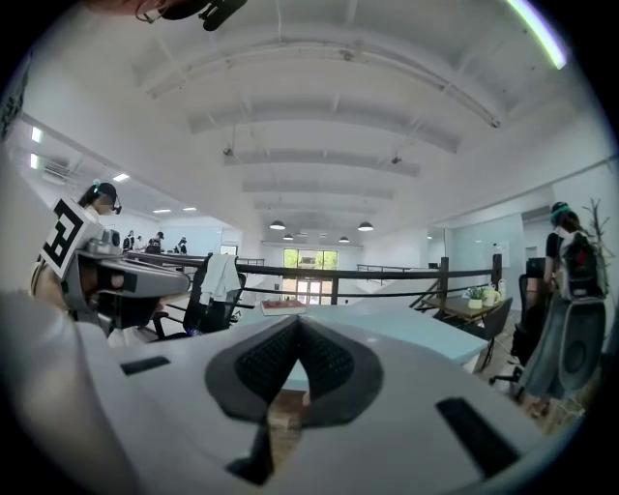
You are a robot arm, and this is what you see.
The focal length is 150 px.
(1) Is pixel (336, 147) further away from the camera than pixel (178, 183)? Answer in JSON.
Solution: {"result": true}
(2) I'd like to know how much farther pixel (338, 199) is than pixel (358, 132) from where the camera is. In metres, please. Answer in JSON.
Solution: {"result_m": 2.79}
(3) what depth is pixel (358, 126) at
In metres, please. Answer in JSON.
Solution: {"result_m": 2.16}
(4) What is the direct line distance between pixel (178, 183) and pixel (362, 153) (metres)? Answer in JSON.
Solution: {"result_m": 4.29}
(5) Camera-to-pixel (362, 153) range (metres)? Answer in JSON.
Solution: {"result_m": 3.20}
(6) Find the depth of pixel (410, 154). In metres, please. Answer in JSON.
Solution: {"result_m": 2.81}
